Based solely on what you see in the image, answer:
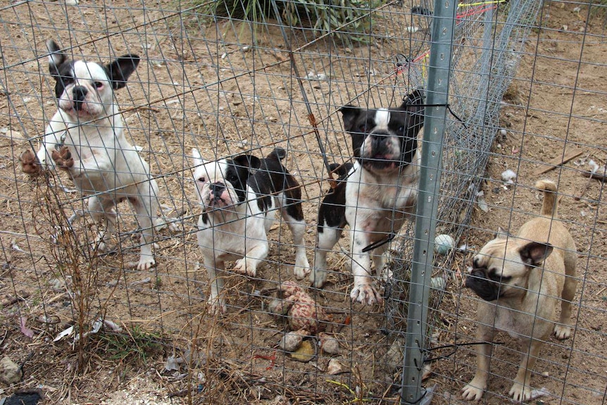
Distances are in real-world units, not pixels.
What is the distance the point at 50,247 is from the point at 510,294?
272 cm

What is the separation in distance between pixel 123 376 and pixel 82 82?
2.04 metres

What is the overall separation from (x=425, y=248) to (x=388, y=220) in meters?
0.76

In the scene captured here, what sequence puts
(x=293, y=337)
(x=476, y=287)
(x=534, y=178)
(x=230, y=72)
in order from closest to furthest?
(x=476, y=287) < (x=293, y=337) < (x=534, y=178) < (x=230, y=72)

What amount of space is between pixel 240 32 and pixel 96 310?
471 cm

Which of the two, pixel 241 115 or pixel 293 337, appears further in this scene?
pixel 241 115

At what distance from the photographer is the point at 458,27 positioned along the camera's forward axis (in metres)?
4.04

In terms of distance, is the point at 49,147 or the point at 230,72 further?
the point at 230,72

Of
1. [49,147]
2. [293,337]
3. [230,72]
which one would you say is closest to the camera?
[293,337]

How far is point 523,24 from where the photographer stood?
6.07m

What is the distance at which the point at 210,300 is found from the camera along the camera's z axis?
12.7ft

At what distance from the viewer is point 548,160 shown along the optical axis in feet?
19.3

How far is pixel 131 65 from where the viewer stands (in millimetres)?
4152

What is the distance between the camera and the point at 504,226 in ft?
16.4

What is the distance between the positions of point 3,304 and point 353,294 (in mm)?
2396

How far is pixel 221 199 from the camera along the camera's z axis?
144 inches

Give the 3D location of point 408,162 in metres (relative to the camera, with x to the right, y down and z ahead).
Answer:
(0.56, -0.21, 3.15)

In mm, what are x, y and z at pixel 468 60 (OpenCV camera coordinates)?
(1542, -1328, 5508)

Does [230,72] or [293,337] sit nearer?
[293,337]

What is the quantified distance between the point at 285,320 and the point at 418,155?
1382 mm

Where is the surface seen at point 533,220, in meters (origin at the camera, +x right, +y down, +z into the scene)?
(1.50, 0.11, 3.84)

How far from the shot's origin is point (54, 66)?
4.07 meters

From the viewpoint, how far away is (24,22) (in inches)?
291
